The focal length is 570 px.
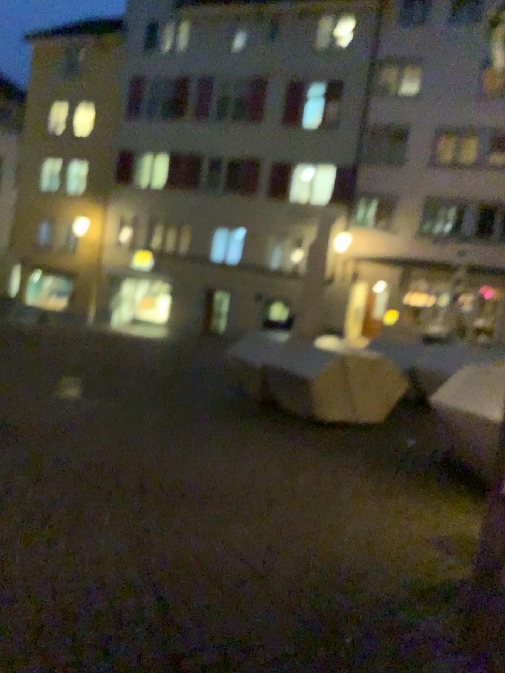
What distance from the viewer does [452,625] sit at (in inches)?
93.3

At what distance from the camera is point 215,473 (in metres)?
3.97

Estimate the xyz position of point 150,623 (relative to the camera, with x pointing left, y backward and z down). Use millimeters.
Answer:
(386, -2164, 1118)

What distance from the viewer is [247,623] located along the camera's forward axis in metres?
2.24

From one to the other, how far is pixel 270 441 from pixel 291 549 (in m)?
1.97

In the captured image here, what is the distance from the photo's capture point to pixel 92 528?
9.65ft

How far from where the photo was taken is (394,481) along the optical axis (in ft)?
13.7

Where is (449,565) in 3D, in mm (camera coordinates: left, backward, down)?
(-1013, -2910, 1207)

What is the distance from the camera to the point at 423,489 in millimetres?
4055

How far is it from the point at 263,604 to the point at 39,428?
114 inches

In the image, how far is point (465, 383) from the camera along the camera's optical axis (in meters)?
4.73

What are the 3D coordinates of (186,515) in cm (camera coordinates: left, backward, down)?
(37, -322, 105)

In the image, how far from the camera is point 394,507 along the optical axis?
365cm

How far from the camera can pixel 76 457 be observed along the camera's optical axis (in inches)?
160

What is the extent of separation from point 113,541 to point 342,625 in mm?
1177

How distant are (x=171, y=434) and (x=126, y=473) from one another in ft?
3.35
